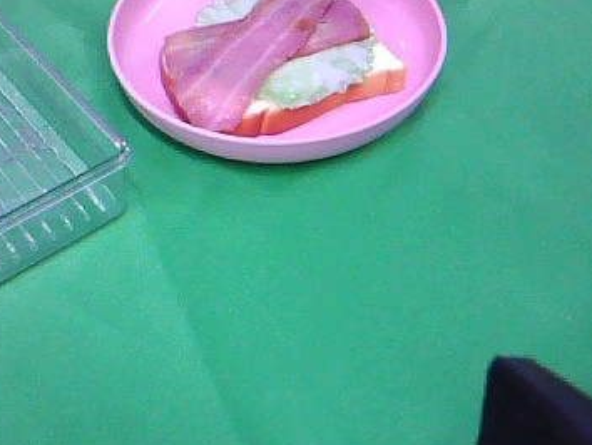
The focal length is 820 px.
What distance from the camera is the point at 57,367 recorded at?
39.5 centimetres

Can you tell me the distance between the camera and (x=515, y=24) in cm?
57.5

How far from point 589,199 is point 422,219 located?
0.09 m

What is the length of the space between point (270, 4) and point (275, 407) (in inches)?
10.46

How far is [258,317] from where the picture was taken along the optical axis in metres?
0.42

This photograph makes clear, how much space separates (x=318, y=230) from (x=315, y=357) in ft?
0.26

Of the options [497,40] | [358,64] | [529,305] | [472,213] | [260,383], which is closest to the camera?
[260,383]

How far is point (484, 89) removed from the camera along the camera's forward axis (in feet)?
1.75

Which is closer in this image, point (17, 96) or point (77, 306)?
point (77, 306)

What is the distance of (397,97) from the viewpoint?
0.51m

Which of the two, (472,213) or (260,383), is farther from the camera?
(472,213)

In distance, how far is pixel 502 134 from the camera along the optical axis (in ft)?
1.67

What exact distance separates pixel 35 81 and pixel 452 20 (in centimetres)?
28.3

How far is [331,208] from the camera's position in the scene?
1.528 feet

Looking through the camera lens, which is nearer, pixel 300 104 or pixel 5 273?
pixel 5 273

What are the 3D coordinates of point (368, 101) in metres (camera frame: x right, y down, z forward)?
(0.044, -0.074, 0.510)

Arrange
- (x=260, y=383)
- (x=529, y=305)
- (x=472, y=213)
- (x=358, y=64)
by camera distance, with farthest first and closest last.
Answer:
(x=358, y=64)
(x=472, y=213)
(x=529, y=305)
(x=260, y=383)

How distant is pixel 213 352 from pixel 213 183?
4.37 inches

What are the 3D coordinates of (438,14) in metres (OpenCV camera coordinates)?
(0.089, -0.131, 0.529)

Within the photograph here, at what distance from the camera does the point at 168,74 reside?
19.66 inches

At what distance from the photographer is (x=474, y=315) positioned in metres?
0.43

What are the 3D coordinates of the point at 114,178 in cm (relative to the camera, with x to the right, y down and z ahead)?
(-9.6, -2.3, 42.9)

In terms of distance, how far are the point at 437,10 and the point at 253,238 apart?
7.80 inches
